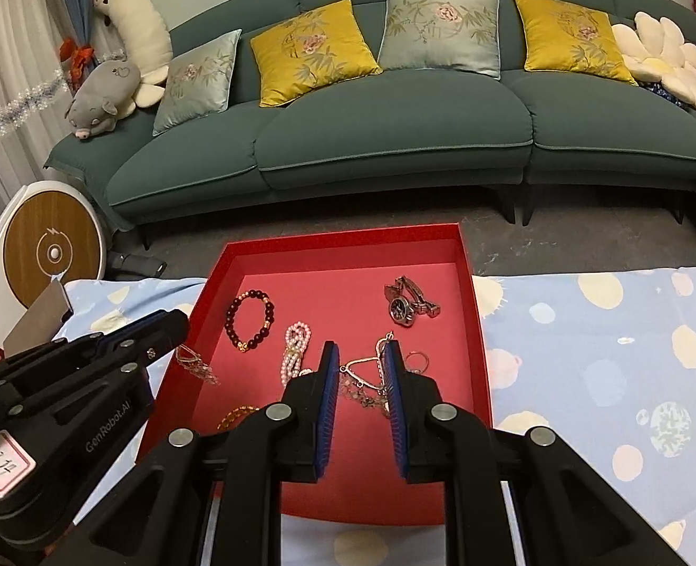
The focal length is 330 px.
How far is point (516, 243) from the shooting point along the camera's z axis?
819 millimetres

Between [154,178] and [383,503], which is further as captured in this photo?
[154,178]

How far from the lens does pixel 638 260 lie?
659 mm

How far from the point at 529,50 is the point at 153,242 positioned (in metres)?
1.689

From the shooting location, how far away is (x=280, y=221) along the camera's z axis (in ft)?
3.727

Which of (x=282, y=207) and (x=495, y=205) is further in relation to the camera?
(x=282, y=207)

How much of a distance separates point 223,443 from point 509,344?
0.756 feet

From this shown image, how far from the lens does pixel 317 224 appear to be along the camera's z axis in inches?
42.17

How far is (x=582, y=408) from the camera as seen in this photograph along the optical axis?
0.597 feet

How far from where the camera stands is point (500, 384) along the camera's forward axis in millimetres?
217

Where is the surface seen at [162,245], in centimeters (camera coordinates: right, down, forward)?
(-81.1, -15.2, 124.2)

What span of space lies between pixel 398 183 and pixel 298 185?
10.36 inches

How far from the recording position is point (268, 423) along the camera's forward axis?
0.248 feet

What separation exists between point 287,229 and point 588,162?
0.945m

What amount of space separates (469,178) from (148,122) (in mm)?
1316

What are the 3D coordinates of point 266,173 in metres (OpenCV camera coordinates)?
(-0.219, -0.287, 0.810)

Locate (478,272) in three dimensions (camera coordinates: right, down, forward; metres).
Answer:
(0.335, -0.023, 0.787)

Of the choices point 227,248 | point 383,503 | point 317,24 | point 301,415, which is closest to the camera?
point 301,415

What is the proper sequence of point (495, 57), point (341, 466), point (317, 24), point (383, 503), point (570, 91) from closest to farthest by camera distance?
point (383, 503) < point (341, 466) < point (570, 91) < point (495, 57) < point (317, 24)

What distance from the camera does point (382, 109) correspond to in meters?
0.711

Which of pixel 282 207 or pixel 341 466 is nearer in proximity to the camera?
pixel 341 466

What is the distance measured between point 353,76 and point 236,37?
57.6cm

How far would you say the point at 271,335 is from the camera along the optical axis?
297mm
